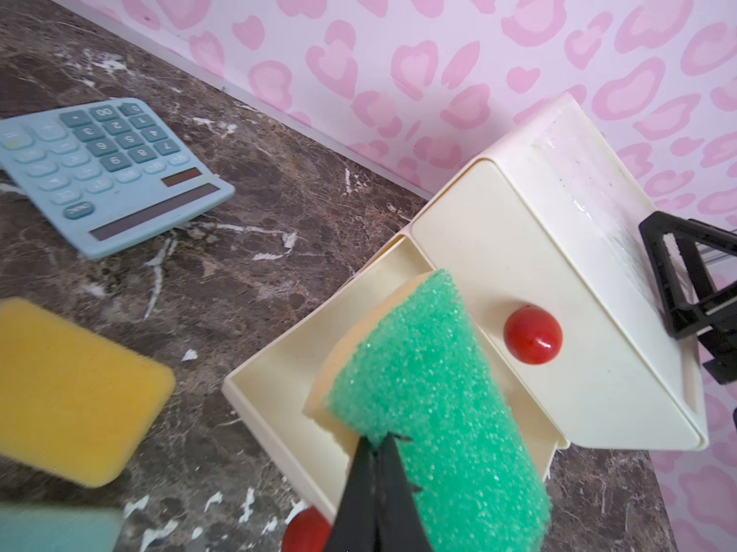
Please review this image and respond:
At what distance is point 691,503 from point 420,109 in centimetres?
76.8

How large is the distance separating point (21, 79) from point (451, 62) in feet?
1.37

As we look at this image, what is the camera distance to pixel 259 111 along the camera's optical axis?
39.2 centimetres

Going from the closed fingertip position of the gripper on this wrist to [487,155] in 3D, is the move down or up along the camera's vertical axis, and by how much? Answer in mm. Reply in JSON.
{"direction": "up", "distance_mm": 109}

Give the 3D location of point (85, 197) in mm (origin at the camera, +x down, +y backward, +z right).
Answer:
(-56, -242, -216)

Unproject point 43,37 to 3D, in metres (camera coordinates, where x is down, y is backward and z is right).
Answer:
(-0.210, -0.297, -0.305)

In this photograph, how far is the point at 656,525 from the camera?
18.27 inches

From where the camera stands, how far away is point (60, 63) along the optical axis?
296 mm

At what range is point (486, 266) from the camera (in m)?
0.19

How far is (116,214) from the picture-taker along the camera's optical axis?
244 millimetres

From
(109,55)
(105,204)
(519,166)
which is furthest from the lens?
(109,55)

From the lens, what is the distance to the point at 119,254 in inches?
10.24

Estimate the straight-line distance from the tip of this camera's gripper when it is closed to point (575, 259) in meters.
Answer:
0.14

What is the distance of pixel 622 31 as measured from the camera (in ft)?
1.08

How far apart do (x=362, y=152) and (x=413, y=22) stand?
0.570 feet

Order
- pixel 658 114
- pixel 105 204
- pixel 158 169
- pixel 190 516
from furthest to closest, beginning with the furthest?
pixel 658 114 → pixel 158 169 → pixel 105 204 → pixel 190 516

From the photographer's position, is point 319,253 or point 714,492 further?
point 714,492

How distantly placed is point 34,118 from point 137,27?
18.4cm

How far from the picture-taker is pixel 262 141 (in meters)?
0.38

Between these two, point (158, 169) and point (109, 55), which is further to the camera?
point (109, 55)

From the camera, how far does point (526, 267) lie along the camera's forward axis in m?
0.17

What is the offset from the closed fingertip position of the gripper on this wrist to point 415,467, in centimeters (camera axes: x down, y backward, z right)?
(0.1, 0.6, 1.1)

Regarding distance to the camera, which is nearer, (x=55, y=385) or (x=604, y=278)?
(x=604, y=278)

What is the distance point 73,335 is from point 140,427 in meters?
0.07

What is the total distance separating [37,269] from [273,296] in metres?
0.17

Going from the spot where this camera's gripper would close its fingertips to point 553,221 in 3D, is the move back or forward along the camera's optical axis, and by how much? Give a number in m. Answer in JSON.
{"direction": "forward", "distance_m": 0.070}

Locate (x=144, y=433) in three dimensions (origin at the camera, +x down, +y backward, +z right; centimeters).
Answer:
(10.1, -21.6, -15.3)
